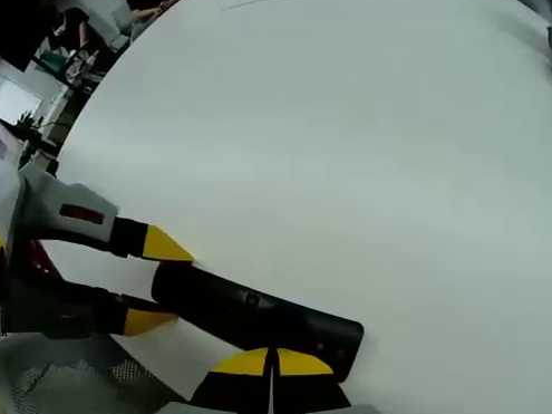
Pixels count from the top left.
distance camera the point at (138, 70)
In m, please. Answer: ~0.371 m
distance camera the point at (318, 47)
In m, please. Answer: ~0.208 m
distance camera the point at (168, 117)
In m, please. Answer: ~0.246 m
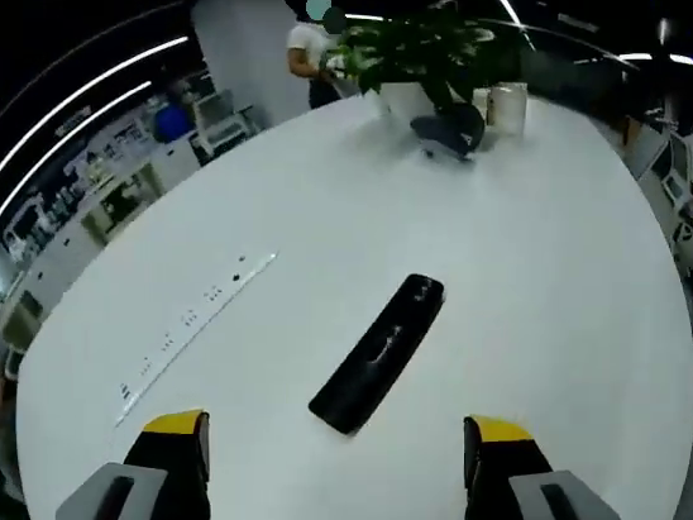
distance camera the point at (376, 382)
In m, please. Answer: ~0.182 m
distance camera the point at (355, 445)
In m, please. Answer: ~0.158 m
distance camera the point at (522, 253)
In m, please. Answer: ~0.256 m
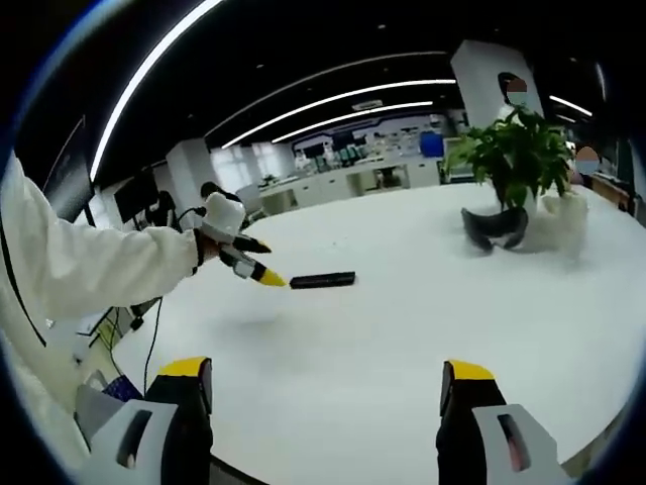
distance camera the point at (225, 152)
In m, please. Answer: ~3.850 m
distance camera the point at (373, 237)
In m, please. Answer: ~0.598 m
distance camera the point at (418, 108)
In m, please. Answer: ~3.453 m
